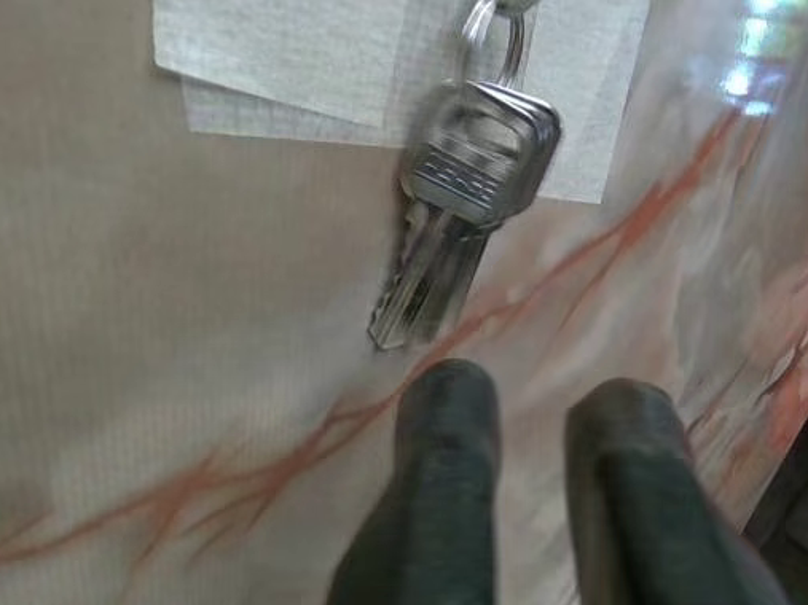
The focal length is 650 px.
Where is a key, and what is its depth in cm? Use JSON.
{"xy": [477, 160], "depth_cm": 12.2}
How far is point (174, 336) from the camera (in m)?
0.10
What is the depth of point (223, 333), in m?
0.11
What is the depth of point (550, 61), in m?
0.13
